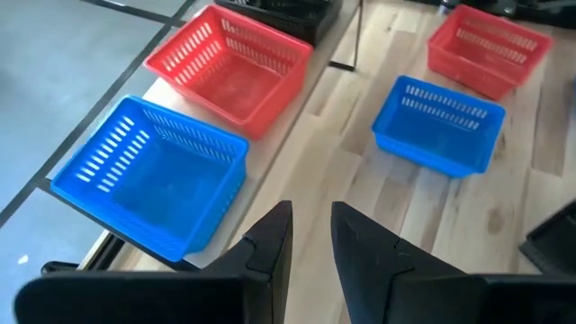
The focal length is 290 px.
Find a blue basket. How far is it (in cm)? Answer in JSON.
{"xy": [153, 175], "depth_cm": 31.8}
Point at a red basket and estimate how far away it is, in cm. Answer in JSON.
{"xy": [232, 64], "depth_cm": 37.4}
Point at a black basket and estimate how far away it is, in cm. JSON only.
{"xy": [302, 18], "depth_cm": 34.2}
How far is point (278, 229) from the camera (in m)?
0.080
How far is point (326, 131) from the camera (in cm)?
48.7
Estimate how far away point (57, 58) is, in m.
1.997
